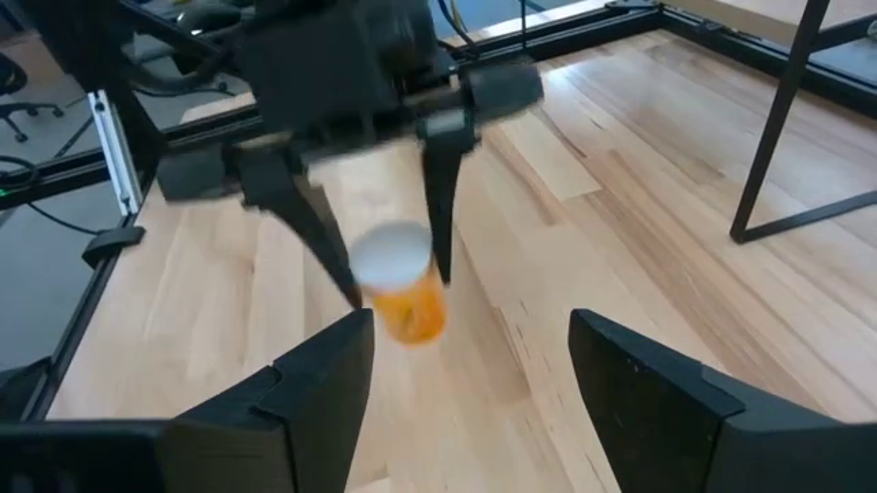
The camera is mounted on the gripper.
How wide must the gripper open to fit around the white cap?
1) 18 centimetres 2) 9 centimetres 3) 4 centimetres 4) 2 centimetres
3)
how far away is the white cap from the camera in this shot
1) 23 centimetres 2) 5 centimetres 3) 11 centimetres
1)
